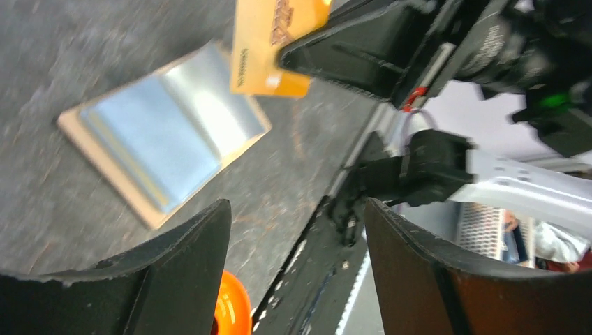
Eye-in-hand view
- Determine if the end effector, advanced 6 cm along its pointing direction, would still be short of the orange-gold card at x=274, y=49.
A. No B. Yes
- B.
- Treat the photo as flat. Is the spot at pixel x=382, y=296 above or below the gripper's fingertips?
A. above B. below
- B.
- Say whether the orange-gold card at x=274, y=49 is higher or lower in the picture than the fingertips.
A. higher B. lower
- A.
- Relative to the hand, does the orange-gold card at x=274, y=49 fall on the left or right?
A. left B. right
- A.
